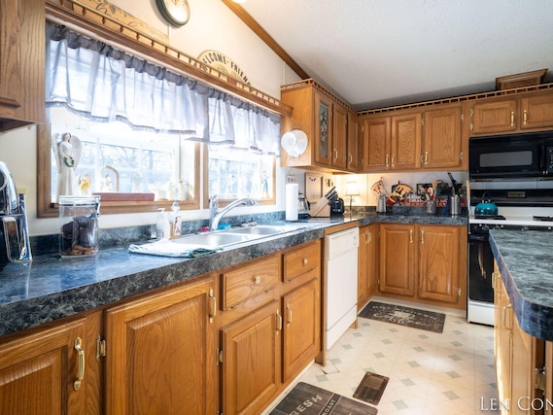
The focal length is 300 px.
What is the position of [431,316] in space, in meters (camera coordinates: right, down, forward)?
(1.49, 1.05, 2.84)

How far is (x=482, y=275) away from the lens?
8.53ft

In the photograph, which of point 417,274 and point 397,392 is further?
point 417,274

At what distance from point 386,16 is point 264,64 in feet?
3.31

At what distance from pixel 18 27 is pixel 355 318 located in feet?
8.76

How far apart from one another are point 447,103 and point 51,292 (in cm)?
354

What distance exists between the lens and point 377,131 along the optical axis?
11.5 ft

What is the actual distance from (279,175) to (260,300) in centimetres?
151

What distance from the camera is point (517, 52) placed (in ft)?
7.97

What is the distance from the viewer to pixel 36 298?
69 centimetres

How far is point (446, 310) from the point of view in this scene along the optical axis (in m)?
2.92

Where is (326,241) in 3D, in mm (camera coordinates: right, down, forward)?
(347, 236, 2072)

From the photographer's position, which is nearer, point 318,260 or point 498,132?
point 318,260

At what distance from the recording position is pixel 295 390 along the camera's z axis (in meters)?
1.80

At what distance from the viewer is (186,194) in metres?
1.92

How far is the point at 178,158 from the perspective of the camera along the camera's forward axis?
1.91 meters

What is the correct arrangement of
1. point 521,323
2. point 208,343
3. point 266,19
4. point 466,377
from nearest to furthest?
point 521,323
point 208,343
point 466,377
point 266,19

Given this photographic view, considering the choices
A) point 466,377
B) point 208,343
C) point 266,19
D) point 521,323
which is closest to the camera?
point 521,323

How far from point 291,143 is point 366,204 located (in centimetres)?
170

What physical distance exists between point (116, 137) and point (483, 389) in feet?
8.37

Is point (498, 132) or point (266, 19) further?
point (498, 132)

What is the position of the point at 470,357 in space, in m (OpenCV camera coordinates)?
(1.40, 1.08, 2.10)

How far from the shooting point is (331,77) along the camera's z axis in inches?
123
